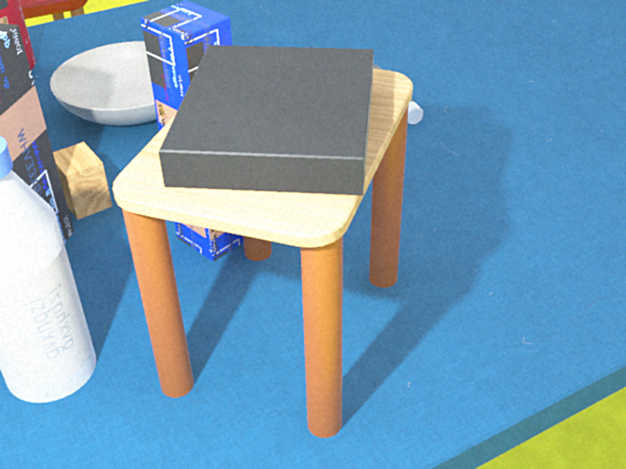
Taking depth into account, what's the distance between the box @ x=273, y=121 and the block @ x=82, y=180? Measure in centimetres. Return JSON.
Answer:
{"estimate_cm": 27.6}
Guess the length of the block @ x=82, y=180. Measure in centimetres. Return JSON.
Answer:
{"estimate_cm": 5.8}
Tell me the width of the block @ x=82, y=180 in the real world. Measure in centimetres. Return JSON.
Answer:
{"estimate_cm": 3.3}
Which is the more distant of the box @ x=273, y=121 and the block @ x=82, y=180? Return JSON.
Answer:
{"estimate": "block"}
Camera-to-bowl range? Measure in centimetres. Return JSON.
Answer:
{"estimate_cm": 79.9}
